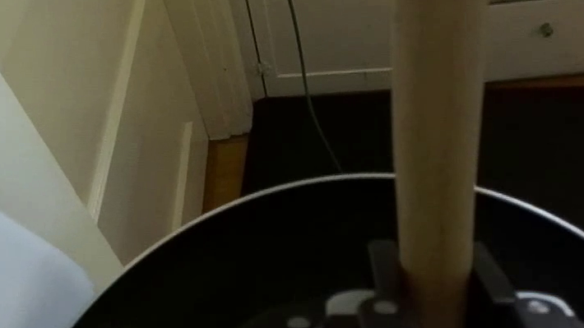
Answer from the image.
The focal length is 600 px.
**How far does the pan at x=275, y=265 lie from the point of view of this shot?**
The range from the camera to the pan at x=275, y=265 is 10.7 in.

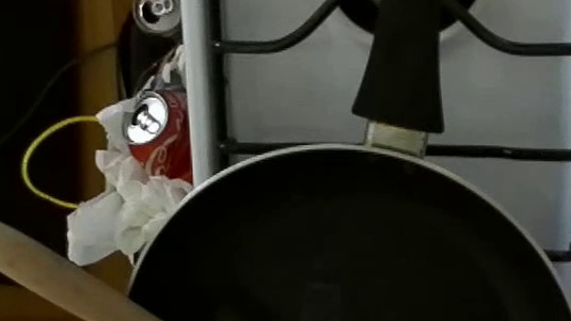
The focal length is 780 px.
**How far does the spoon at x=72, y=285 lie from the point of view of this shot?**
The range from the camera to the spoon at x=72, y=285 is 17.2 in.

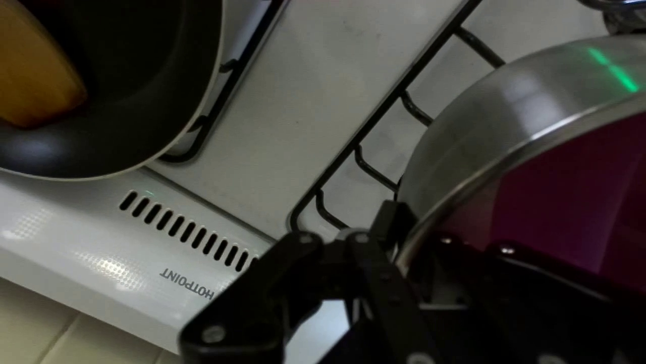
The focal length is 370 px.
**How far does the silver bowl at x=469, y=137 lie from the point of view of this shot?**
The range from the camera to the silver bowl at x=469, y=137 is 5.1 in.

